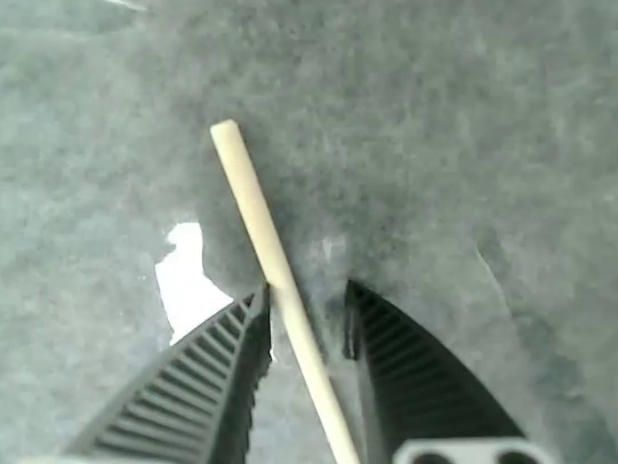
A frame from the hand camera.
[INFO] depth reading for the stick at (x=271, y=273): 11.5 centimetres
[INFO] line length the stick at (x=271, y=273) to the spot at (x=59, y=152): 5.0 centimetres
[INFO] the spot at (x=214, y=234) depth (from camera): 11.2 centimetres
[INFO] the spot at (x=58, y=341) z-depth: 12.4 centimetres
[INFO] sensor-to-spot at (x=275, y=145) distance: 10.4 centimetres
[INFO] measured depth of the spot at (x=218, y=162): 10.5 centimetres
